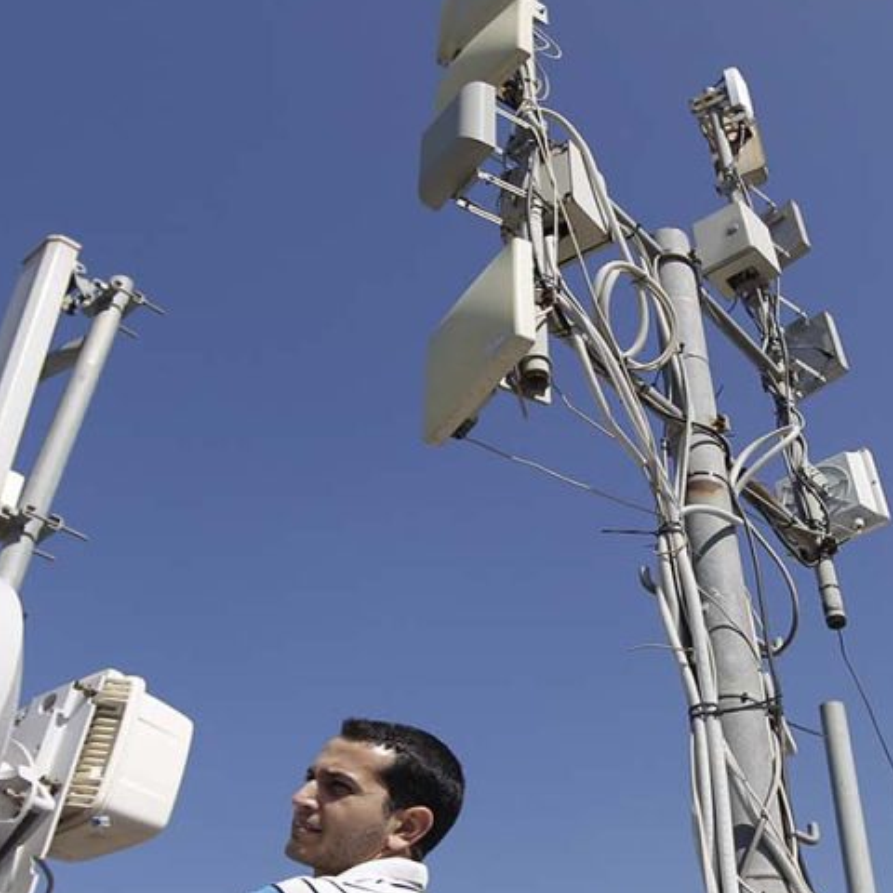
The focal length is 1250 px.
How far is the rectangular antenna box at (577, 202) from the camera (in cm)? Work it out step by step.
Endpoints: (559, 144), (590, 253)
Actual size ~ 39.0 cm
Size in the image = sqrt((590 - 559)**2 + (253 - 144)**2) = 113 px
Distance = focal length * actual size / size in the image = 1250 * 39.0 / 113 = 431.4 cm
